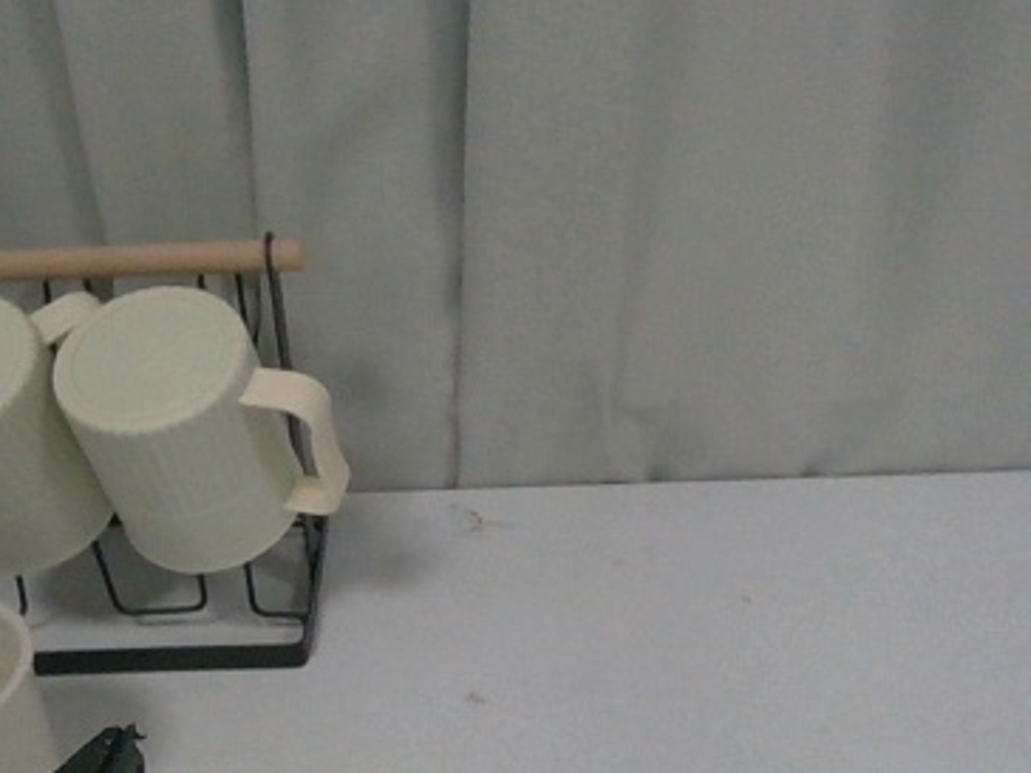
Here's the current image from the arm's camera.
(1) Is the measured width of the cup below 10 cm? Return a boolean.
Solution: true
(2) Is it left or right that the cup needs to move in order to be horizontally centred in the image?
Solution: right
